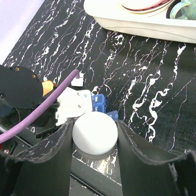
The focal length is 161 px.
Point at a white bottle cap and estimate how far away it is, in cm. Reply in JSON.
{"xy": [95, 132], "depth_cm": 13.0}
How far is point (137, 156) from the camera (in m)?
0.078
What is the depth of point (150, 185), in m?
0.061
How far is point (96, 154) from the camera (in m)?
0.124
